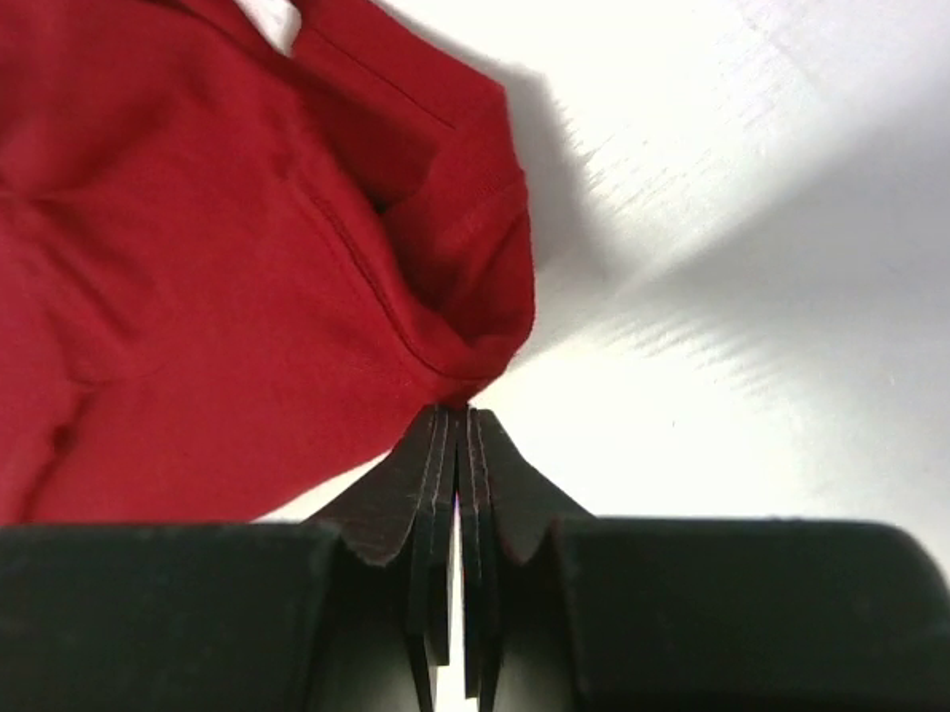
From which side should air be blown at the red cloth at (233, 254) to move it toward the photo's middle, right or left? Left.
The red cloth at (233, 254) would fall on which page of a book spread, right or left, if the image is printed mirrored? Right.
